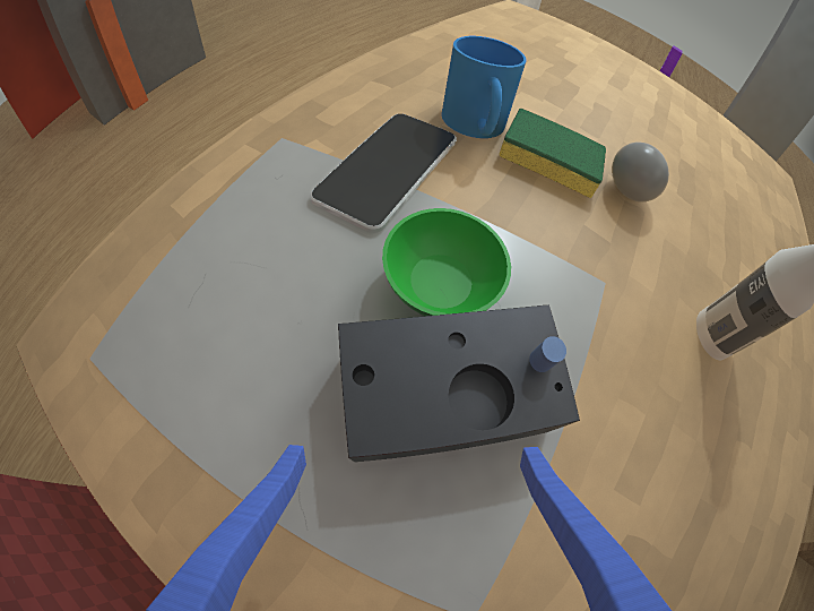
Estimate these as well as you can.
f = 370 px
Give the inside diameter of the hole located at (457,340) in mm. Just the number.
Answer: 10
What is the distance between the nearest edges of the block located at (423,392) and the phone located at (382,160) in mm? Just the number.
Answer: 100
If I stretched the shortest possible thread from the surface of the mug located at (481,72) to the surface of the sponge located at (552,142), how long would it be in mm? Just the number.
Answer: 7
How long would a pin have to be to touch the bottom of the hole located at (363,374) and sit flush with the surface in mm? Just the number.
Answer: 12
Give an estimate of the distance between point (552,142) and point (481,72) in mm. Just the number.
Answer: 104
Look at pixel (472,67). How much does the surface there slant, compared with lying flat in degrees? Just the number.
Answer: 90
